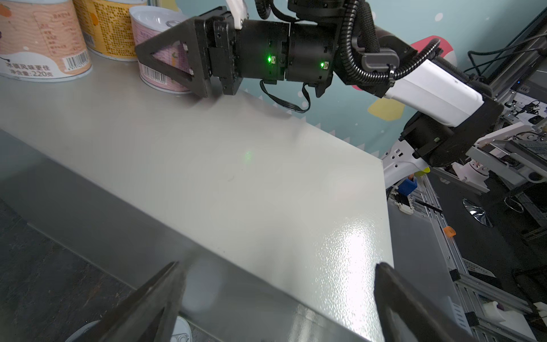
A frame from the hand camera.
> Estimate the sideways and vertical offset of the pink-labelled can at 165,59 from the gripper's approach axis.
left by 11.8cm / up by 9.1cm
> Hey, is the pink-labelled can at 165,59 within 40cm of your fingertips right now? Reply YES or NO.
YES
